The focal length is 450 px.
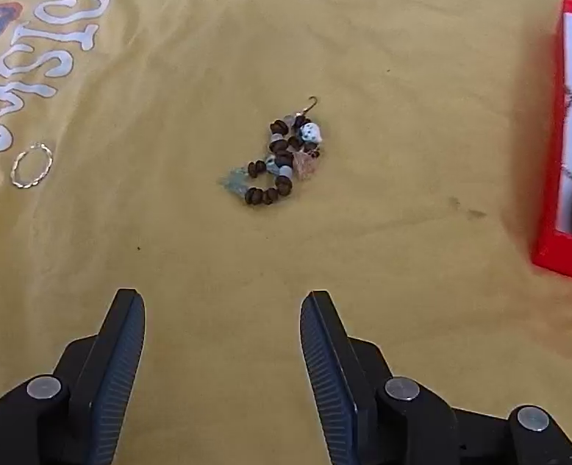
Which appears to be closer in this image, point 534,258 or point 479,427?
point 479,427

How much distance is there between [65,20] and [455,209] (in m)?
0.421

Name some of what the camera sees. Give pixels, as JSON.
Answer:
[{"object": "beaded bracelet", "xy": [281, 163]}]

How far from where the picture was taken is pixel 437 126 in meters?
0.269

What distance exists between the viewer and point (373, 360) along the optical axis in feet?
0.301

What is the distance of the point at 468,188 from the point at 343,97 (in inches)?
4.12

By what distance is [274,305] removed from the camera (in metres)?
0.230

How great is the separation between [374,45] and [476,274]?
18.7cm

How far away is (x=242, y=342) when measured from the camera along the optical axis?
0.733ft

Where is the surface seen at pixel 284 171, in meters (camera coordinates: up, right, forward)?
(0.035, 0.000, 0.261)

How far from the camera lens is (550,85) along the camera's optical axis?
0.886ft

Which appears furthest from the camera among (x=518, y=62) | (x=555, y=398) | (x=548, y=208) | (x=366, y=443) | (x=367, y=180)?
(x=518, y=62)

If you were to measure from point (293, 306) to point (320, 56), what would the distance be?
189 mm

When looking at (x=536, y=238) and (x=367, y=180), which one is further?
(x=367, y=180)

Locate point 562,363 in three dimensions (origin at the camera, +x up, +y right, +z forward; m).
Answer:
(-0.068, 0.139, 0.190)

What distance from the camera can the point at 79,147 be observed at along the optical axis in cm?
30.6

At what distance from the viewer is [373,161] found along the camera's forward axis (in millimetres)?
264

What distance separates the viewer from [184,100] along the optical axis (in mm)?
315
